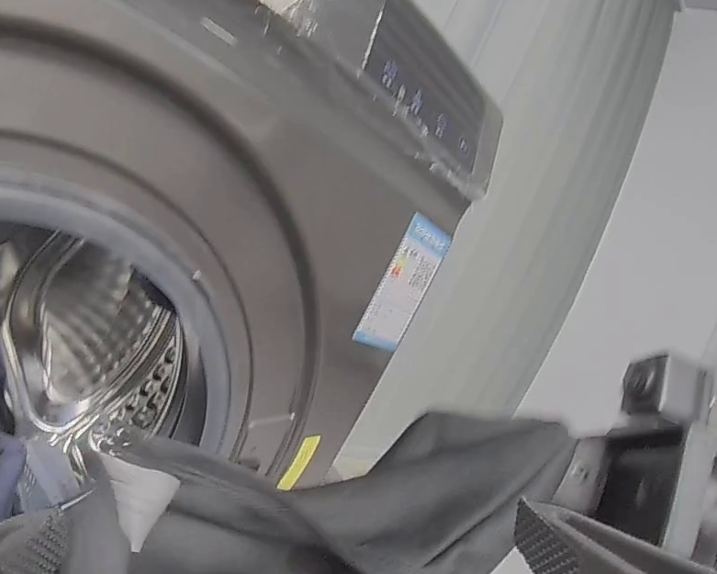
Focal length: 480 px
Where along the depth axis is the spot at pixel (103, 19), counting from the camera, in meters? 0.18 m or so.
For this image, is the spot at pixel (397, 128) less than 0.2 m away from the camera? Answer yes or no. no
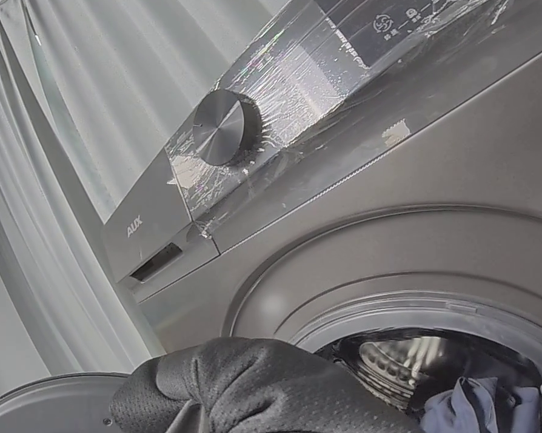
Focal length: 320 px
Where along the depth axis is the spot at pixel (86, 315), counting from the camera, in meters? 1.54 m or so.
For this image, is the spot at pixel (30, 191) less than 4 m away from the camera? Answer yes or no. yes
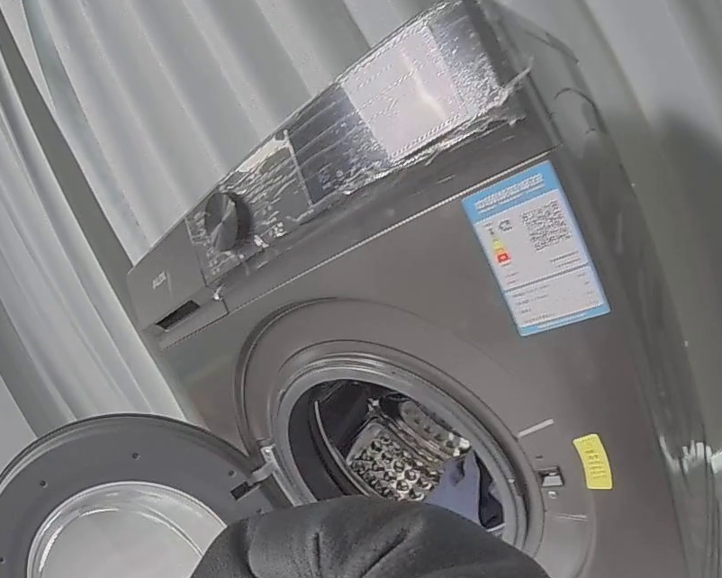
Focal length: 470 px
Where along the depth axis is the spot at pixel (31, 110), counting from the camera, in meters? 1.45 m or so.
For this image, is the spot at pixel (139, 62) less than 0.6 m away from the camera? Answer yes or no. no
